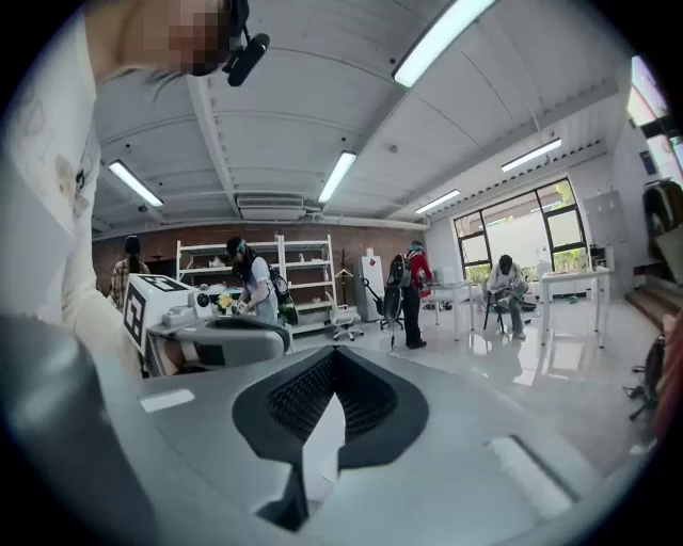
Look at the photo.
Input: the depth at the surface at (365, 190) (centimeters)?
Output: About 324.4 centimeters.
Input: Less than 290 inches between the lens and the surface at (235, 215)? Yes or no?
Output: Yes.
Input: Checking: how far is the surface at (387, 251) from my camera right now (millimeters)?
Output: About 4623 millimeters.
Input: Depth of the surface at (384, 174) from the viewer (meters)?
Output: About 2.718 meters.
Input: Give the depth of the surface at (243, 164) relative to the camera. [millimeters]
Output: About 2018 millimeters.
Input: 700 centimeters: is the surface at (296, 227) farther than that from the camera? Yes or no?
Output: No.
